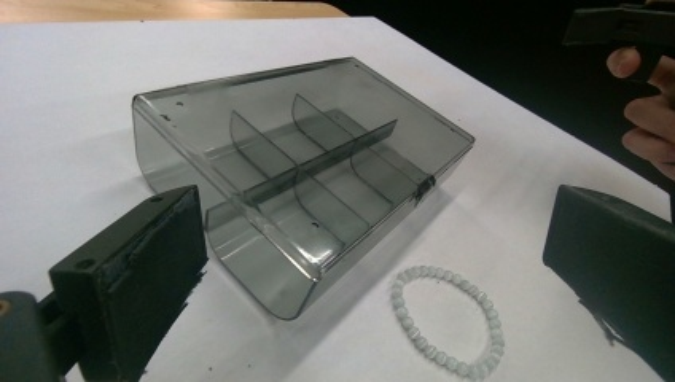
Depth reading at point (163, 309)? Use a full sentence.
Answer: The camera is separated from point (163, 309) by 70 millimetres.
What margin of depth does point (389, 75) have over point (266, 86)? Use a full sentence.
Answer: Relative to the camera, point (389, 75) is deeper than point (266, 86) by 192 millimetres.
Which lies at the greater depth: point (476, 257) or point (166, 233)? Use a full sentence.
Answer: Between point (476, 257) and point (166, 233), the one lying at greater depth is point (476, 257).
Hey, which is nearer the camera, point (605, 159) or point (301, 328)? Use a full sentence.
Answer: Of point (605, 159) and point (301, 328), the one in front from the camera's view is point (301, 328).
Distance between point (476, 257) and point (166, 233) please
Use a full sentence.
Answer: The distance from point (476, 257) to point (166, 233) is 214 millimetres.
